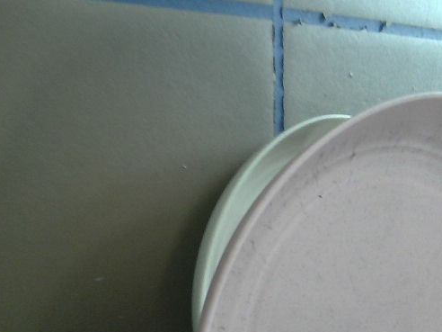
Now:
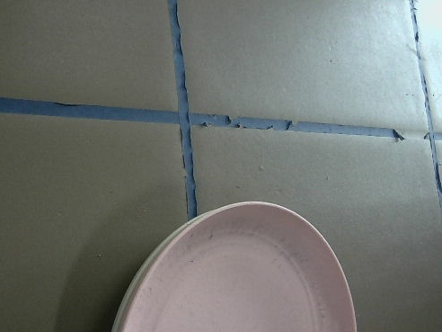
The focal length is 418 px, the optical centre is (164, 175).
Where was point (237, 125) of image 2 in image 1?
[331, 24]
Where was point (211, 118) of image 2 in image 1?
[305, 14]
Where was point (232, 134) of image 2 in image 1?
[325, 34]
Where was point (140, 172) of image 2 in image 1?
[229, 75]
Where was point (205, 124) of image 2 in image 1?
[298, 21]
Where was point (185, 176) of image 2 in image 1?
[274, 82]
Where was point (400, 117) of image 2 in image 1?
out of view
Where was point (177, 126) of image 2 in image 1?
[270, 22]
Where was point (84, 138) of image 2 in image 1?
[173, 33]
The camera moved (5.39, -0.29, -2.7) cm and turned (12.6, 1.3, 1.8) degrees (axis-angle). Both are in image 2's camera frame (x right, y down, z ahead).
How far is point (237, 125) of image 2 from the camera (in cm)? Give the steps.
Match in image 1: (331, 24)
Lens distortion: small
Without the rotation = (331, 24) rotated by (-12.6, -1.3, -1.8) degrees = (308, 118)
Disparity in x = 308 - 237 = 71 px
Pixels from centre = 308 - 164 = 144 px
Depth = (focal length × move right - pixels from centre × move ahead) / disparity = (418 × 5.39 - 144 × (-2.7)) / 71 = (2253.02 - (-388.8)) / 71 = 2641.82 / 71 = 37.2 cm
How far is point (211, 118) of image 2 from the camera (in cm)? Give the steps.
Match in image 1: (305, 14)
Lens distortion: small
Without the rotation = (305, 14) rotated by (-12.6, -1.3, -1.8) degrees = (283, 110)
Disparity in x = 283 - 211 = 72 px
Pixels from centre = 283 - 164 = 119 px
Depth = (focal length × move right - pixels from centre × move ahead) / disparity = (418 × 5.39 - 119 × (-2.7)) / 72 = (2253.02 - (-321.3)) / 72 = 2574.32 / 72 = 35.8 cm
